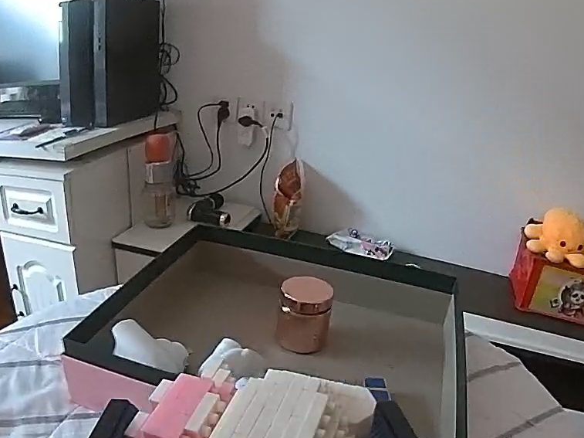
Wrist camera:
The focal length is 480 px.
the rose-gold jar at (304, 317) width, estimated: 0.04m.
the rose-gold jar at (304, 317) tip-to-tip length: 0.07m.
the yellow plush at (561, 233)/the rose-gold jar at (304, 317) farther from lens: The yellow plush.
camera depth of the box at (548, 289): 1.04m.
